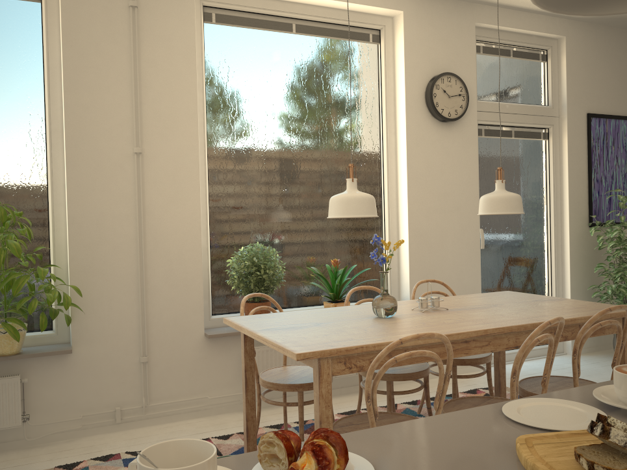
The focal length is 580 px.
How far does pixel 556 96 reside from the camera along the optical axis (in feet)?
16.4

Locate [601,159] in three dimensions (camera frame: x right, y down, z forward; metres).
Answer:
(2.55, -0.67, 5.11)

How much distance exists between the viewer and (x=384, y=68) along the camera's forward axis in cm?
435

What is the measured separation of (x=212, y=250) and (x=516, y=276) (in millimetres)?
2622

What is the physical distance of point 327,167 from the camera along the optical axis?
418 cm

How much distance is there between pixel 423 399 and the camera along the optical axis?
3.52 m

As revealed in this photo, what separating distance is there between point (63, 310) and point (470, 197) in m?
3.03

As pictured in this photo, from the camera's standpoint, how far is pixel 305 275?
13.5ft

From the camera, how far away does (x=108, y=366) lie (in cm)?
339

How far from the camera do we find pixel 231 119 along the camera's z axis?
3.88 meters

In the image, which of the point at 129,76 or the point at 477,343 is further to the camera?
the point at 129,76

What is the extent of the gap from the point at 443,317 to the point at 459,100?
2.29m

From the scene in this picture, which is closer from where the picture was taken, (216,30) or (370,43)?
(216,30)

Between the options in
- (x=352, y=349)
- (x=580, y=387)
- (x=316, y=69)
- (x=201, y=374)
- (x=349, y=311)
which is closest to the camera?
(x=580, y=387)

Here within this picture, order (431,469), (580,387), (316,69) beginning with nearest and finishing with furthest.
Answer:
(431,469) → (580,387) → (316,69)

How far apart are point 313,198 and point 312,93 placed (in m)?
0.76

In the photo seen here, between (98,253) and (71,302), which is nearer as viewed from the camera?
(71,302)

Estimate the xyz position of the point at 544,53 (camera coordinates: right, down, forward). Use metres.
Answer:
(2.01, -1.57, 5.00)

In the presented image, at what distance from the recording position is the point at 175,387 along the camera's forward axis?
140 inches

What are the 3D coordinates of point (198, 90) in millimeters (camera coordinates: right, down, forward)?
(-749, -941, 3744)

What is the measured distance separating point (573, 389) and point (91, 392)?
293cm

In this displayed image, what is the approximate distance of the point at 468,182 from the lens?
14.8 feet

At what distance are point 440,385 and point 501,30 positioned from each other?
144 inches
